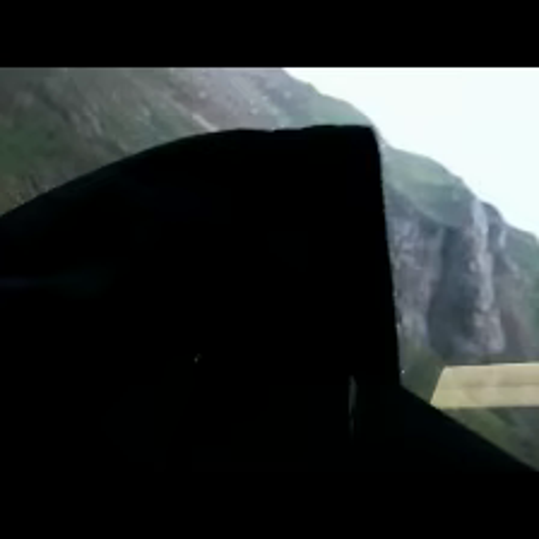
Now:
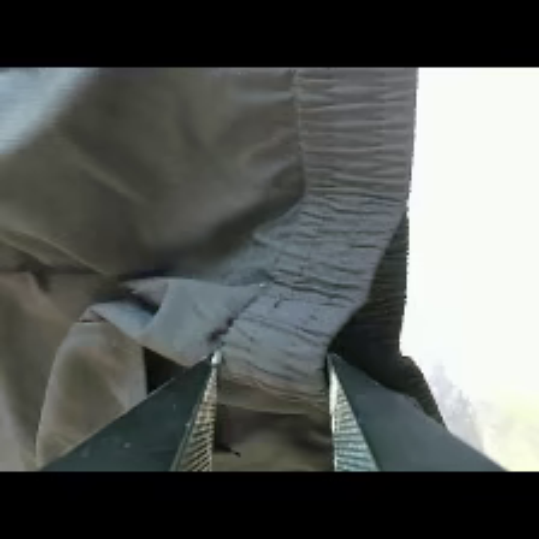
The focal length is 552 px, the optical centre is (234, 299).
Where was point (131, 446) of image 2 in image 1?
on the gripper
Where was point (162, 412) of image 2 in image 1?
on the gripper
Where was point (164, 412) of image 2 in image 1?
on the gripper
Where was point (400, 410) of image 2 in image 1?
on the gripper
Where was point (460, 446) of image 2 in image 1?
on the gripper
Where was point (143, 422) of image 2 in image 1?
on the gripper
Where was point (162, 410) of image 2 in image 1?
on the gripper
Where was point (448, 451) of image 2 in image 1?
on the gripper
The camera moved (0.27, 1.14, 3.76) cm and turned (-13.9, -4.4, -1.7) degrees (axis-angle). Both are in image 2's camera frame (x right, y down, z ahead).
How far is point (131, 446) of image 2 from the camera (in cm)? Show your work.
In image 1: it moves with the camera, so can't triangulate
Depth by eye ≈ 11.2 cm
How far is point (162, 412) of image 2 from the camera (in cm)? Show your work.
In image 1: it moves with the camera, so can't triangulate
Depth by eye ≈ 12.9 cm
